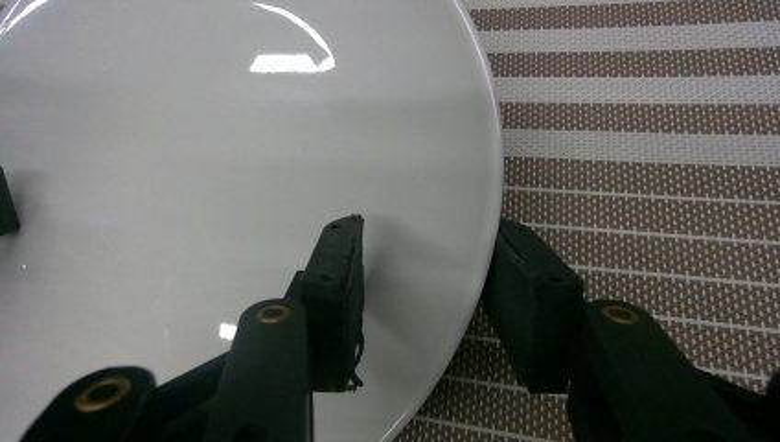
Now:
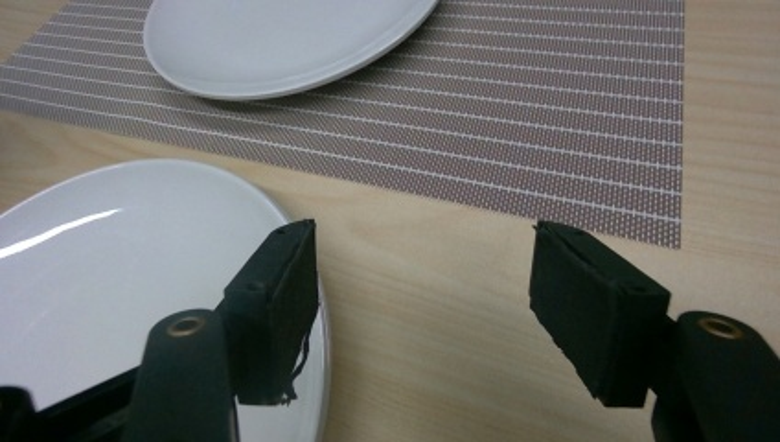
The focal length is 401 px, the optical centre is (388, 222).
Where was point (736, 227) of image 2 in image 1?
out of view
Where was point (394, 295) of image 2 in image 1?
out of view
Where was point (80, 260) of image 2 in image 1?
out of view
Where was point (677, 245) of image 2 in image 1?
out of view
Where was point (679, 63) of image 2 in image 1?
out of view
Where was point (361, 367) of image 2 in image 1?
out of view
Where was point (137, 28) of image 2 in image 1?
out of view
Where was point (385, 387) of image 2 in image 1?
out of view
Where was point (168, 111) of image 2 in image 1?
out of view
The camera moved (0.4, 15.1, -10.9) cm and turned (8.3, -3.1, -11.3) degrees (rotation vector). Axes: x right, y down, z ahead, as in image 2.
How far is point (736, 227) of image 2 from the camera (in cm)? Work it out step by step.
Same point in image 1: out of view, so can't triangulate
Estimated depth ≈ 15.4 cm
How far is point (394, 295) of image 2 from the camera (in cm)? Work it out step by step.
Same point in image 1: out of view, so can't triangulate
Estimated depth ≈ 16.3 cm
